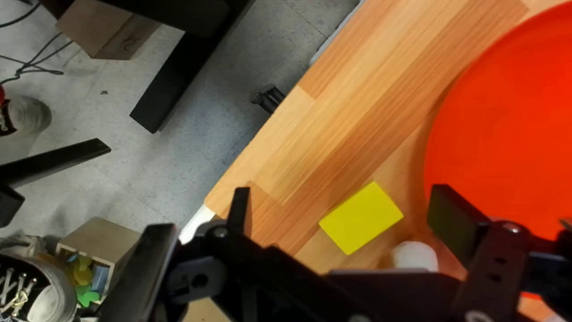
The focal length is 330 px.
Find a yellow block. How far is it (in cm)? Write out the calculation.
Location: (368, 213)
Edges: (332, 239), (389, 198)
Apparent size = sqrt((389 - 332)**2 + (239 - 198)**2) = 70 px
Actual size ~ 4.1 cm
Distance from the camera = focal length * actual size / apparent size = 330 * 4.1 / 70 = 19.3 cm
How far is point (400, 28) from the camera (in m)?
0.198
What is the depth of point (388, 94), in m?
0.208
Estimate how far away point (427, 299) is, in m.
0.080
